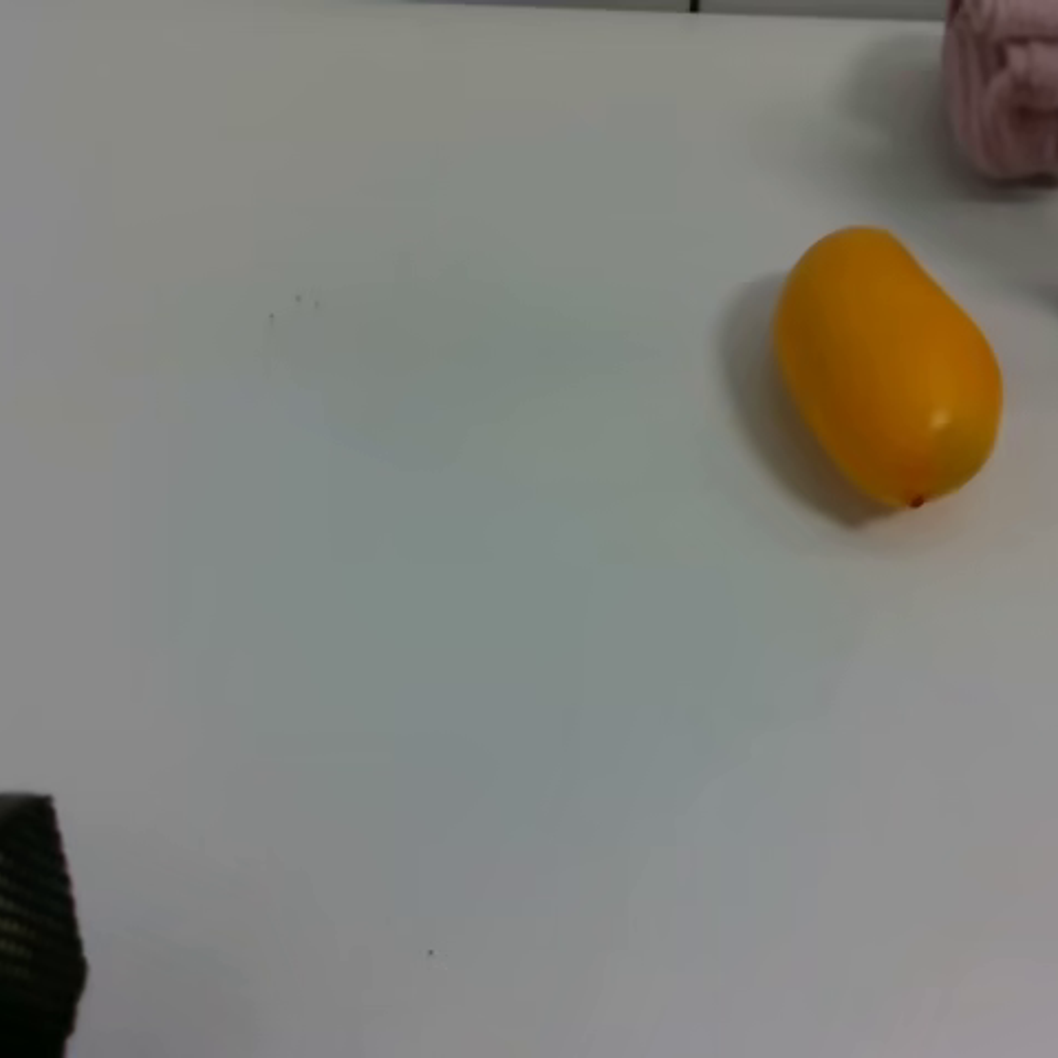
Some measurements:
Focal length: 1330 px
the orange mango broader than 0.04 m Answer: Yep
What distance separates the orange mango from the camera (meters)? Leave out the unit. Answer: 0.436
